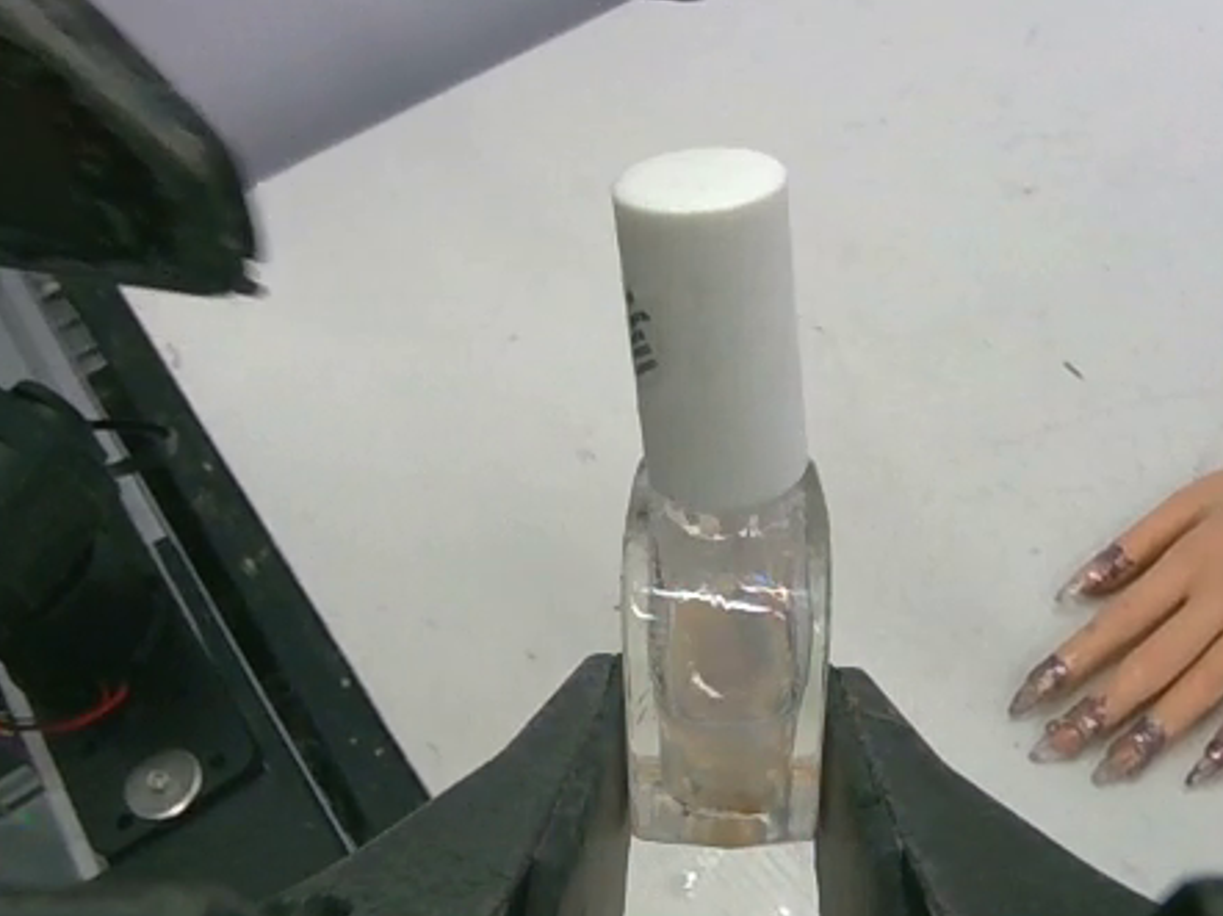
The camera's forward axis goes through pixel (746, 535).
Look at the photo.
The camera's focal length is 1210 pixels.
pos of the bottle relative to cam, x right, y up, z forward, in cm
(-0.2, 0.2, 11.1)
